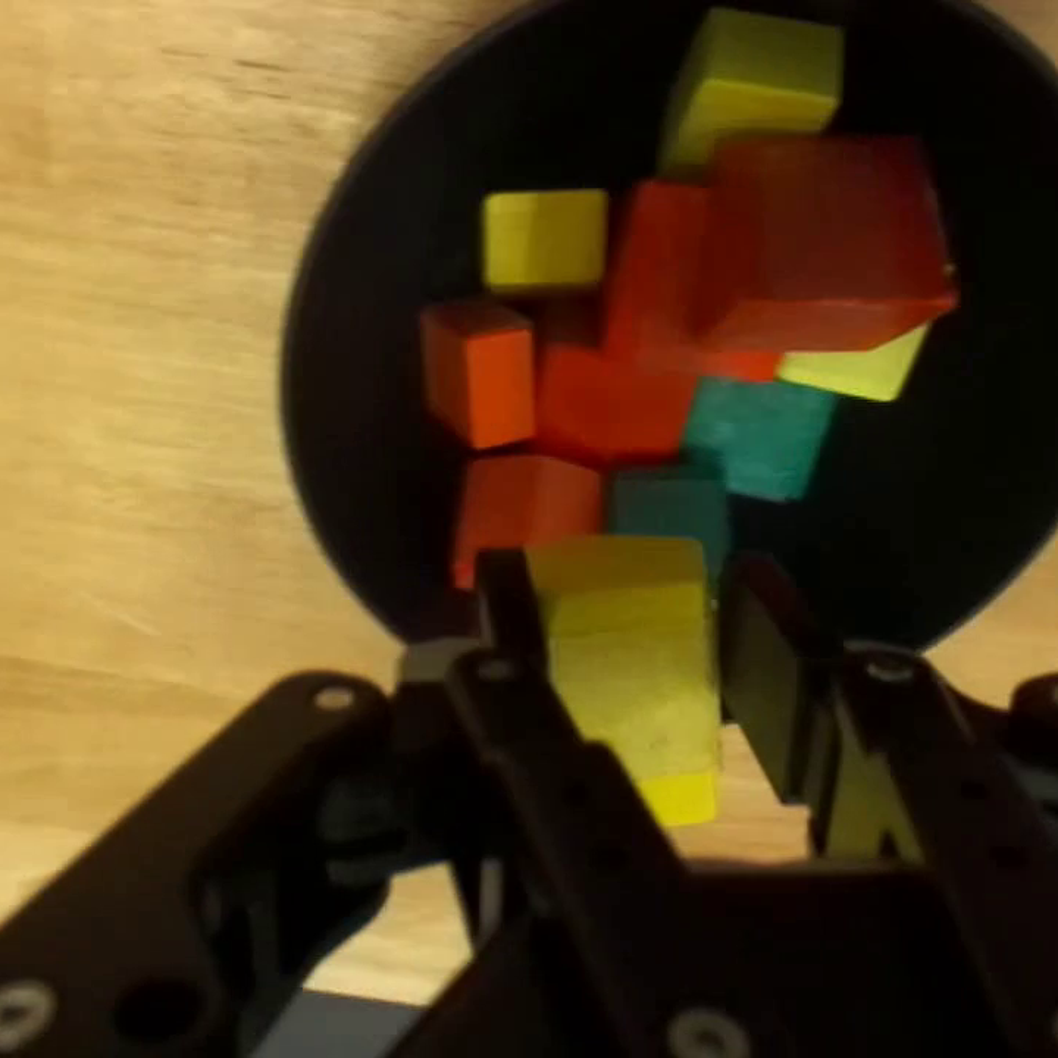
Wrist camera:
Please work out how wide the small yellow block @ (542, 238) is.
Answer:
Somewhere near 0.027 metres.
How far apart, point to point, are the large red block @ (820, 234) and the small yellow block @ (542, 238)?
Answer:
About 0.059 metres apart.
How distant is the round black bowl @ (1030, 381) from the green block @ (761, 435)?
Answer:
Close to 0.058 metres.
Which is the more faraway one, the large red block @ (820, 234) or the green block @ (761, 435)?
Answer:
The green block is farther.
